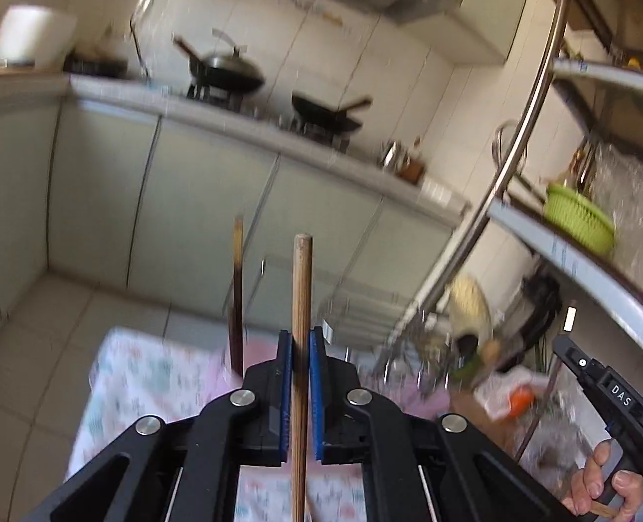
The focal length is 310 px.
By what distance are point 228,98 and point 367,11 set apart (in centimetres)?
85.4

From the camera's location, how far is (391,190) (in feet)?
3.412

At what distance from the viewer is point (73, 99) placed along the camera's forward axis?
0.622 metres

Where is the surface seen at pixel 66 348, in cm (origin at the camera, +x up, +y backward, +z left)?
(-28.7, -70.4, 81.3)

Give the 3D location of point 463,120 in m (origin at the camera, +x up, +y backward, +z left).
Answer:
(0.670, -1.260, -0.698)

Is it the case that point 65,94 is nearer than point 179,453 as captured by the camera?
No

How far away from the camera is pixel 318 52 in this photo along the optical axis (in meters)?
1.217

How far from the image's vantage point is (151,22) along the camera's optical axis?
3.070 ft

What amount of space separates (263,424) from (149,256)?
1.071 metres

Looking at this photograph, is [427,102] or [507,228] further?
[427,102]

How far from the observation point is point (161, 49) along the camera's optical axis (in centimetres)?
102.5

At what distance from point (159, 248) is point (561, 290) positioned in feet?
4.146

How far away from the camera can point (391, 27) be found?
120.1 cm

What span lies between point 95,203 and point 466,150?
1509 millimetres

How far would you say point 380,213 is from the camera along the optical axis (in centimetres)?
108.3

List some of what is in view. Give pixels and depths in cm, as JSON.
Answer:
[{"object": "floral cloth", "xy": [135, 379], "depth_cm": 32.9}, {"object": "light wooden chopstick", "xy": [300, 310], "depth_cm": 12.6}]

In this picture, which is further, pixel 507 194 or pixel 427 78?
pixel 427 78

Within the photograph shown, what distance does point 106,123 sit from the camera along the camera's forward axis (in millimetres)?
703
